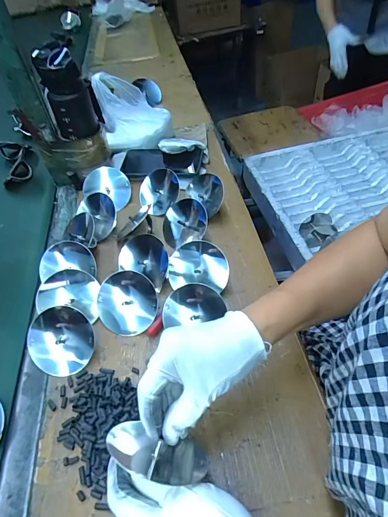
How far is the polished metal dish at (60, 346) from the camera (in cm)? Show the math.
Edges: (60, 306), (60, 377)
Real size ≈ 9.1 cm
Apparent size = 377 − 306 = 71 px
Focal length ≈ 330 px
Distance = focal length × real size / apparent size = 330 × 9.1 / 71 = 42.3 cm
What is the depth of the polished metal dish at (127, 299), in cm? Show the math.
Edges: (127, 271), (127, 336)
Real size ≈ 8.7 cm
Apparent size = 336 − 271 = 65 px
Distance = focal length × real size / apparent size = 330 × 8.7 / 65 = 44.2 cm
